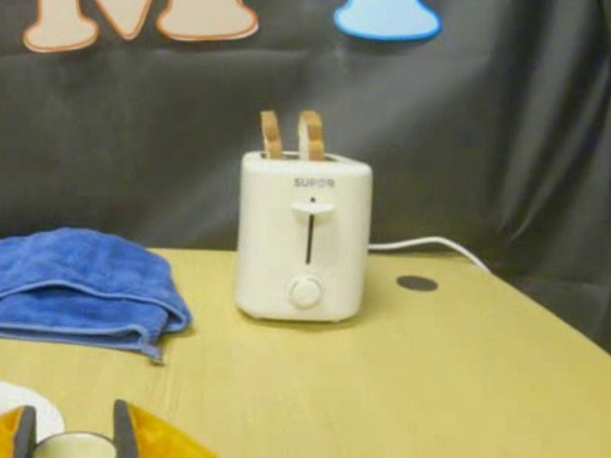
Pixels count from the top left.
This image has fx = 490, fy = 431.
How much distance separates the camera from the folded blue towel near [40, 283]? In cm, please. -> 40.1
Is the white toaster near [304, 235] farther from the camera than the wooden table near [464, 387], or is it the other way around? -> white toaster
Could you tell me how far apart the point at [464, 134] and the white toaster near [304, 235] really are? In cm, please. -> 39.1
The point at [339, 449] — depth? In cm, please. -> 29.1
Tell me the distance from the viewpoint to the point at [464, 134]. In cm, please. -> 70.6
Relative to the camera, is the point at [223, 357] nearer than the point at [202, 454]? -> No.
